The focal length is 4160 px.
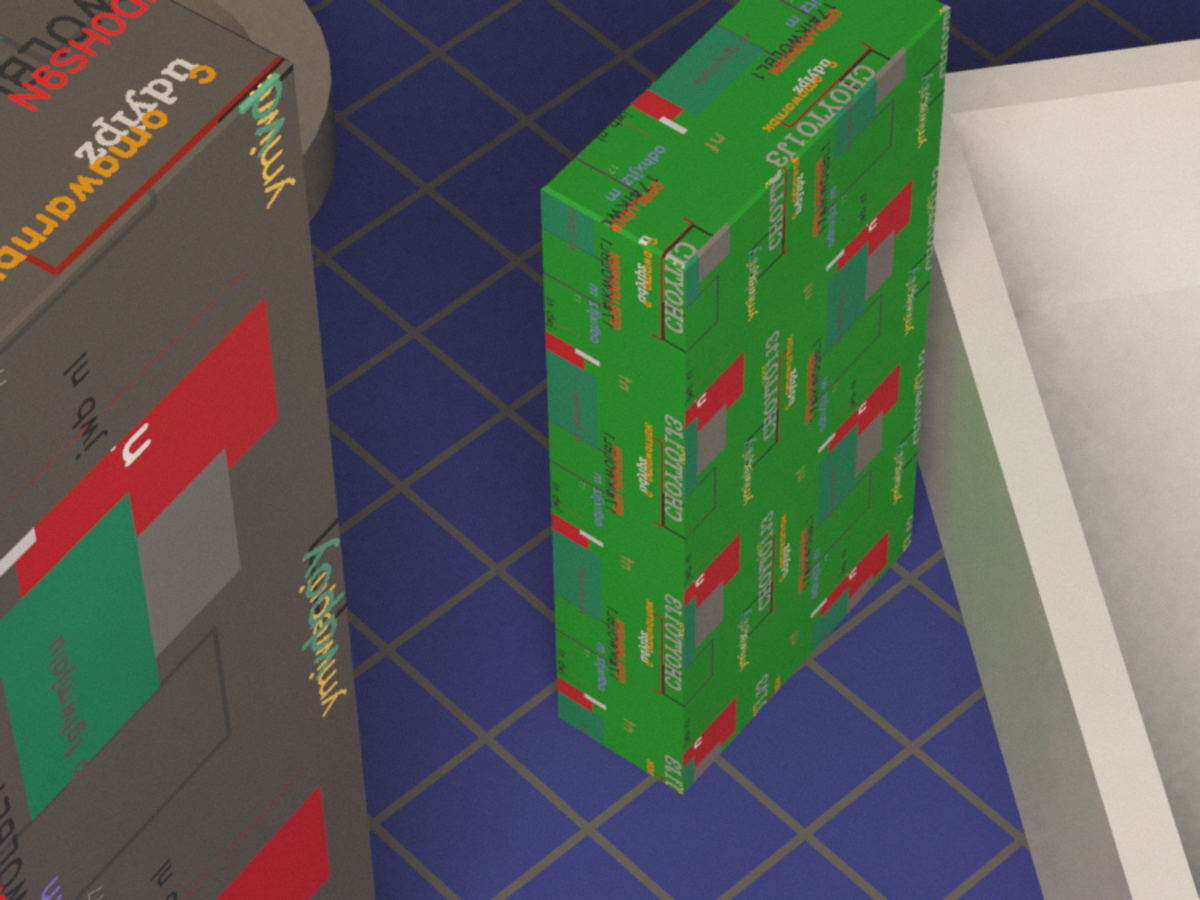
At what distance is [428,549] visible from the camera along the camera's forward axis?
0.955 m

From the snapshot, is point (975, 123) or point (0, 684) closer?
point (0, 684)

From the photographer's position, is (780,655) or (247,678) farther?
(780,655)

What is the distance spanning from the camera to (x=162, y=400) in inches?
25.26

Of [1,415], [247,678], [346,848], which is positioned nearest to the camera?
[1,415]

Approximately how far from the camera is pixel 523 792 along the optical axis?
912mm

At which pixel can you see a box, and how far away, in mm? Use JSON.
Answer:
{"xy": [737, 365], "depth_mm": 819}

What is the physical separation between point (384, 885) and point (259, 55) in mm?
310

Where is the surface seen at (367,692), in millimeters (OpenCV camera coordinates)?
(-52, 54, 930)

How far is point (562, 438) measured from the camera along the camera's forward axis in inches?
33.26

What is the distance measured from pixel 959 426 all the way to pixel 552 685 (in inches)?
4.26

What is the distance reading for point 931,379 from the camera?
36.92 inches

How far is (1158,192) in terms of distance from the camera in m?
0.970

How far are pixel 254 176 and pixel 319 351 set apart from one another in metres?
0.052

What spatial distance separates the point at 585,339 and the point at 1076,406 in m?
0.198

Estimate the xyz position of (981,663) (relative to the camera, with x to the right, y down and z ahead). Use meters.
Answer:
(0.085, 0.048, 0.927)

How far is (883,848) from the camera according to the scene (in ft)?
2.959

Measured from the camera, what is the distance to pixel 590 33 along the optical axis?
1.060 m
